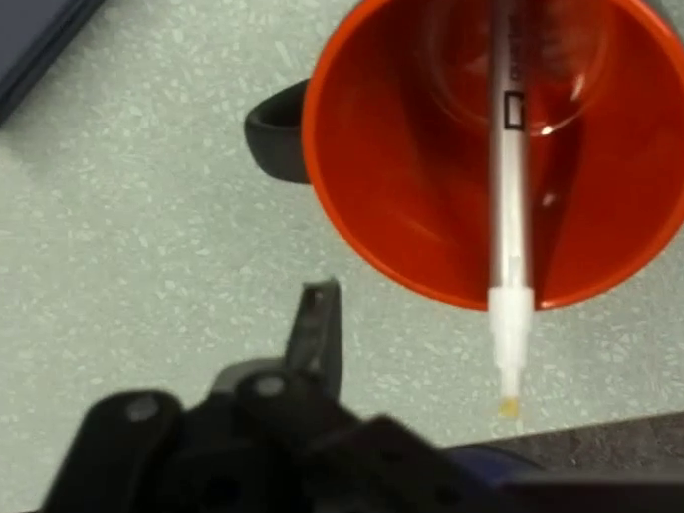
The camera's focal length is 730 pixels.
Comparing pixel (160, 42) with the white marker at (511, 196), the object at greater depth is pixel (160, 42).
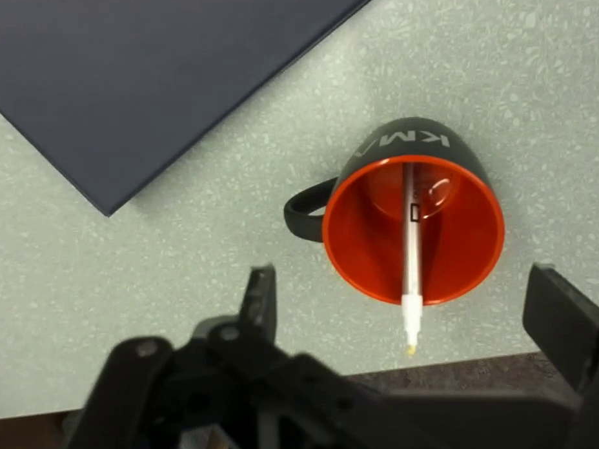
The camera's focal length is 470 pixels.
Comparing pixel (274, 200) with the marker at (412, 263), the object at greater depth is pixel (274, 200).
